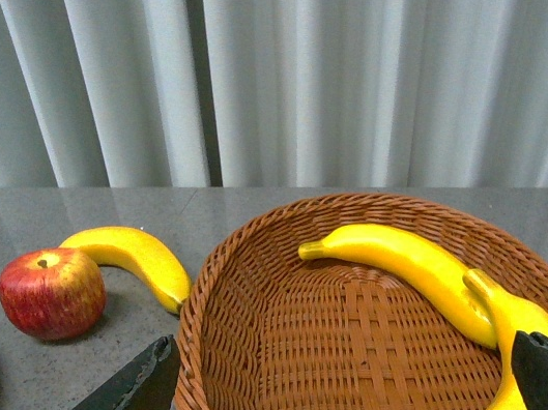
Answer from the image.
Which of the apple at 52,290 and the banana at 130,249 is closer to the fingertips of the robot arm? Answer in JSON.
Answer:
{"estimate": "apple"}
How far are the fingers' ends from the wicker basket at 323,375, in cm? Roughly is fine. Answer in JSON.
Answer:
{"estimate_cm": 19}
